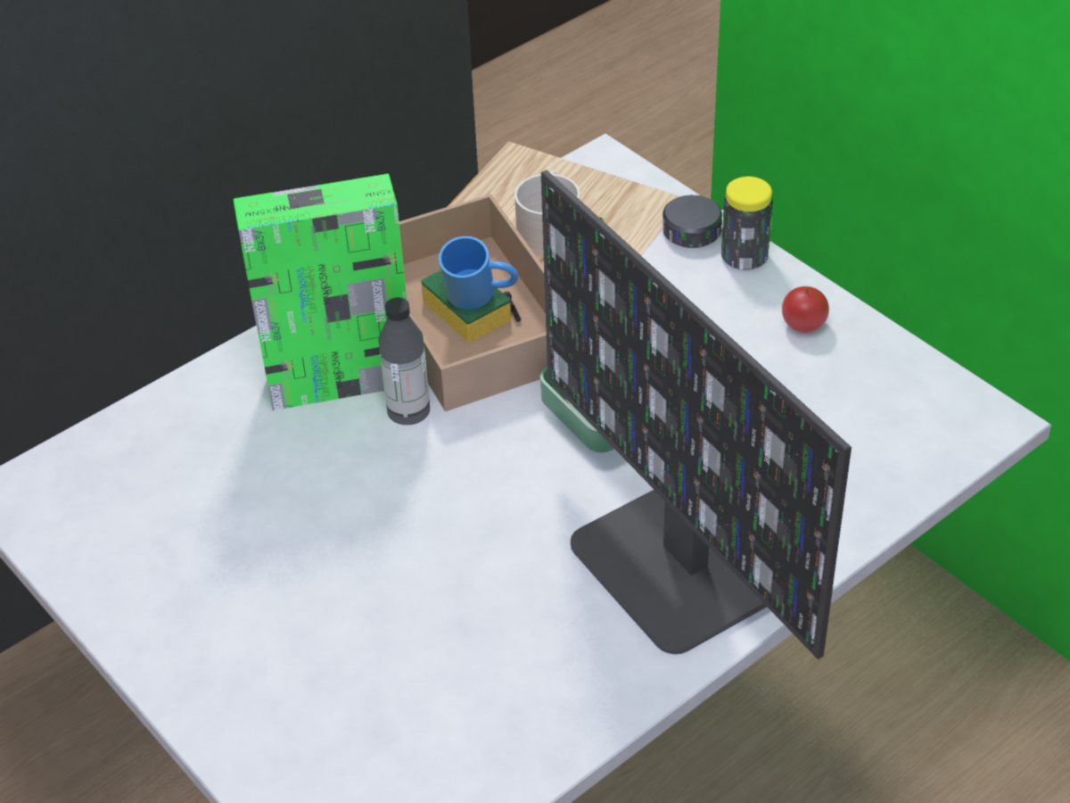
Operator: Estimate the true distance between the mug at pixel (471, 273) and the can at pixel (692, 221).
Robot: 0.34 metres
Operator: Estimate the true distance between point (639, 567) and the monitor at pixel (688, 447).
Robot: 0.23 metres
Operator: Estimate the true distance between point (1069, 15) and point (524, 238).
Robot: 0.78 metres
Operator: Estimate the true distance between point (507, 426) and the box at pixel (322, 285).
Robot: 0.30 metres
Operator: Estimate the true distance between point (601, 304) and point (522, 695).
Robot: 0.44 metres
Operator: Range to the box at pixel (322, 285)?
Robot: 2.23 metres
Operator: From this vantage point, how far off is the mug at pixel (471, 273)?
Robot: 2.44 metres
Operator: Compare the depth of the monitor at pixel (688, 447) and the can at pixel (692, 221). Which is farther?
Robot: The can
